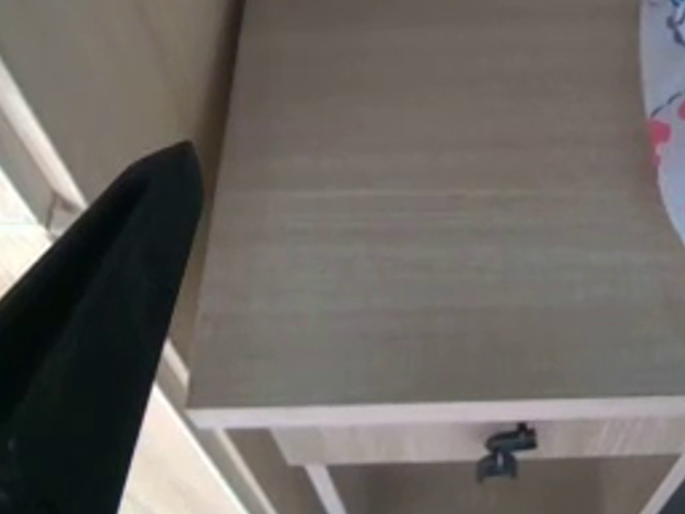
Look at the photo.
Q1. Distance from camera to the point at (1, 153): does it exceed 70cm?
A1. No.

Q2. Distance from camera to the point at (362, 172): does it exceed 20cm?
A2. Yes.

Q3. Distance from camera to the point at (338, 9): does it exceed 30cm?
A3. Yes.

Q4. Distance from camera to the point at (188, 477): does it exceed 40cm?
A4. Yes.

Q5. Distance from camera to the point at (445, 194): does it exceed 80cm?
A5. No.

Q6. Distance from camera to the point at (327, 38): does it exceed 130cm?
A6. No.

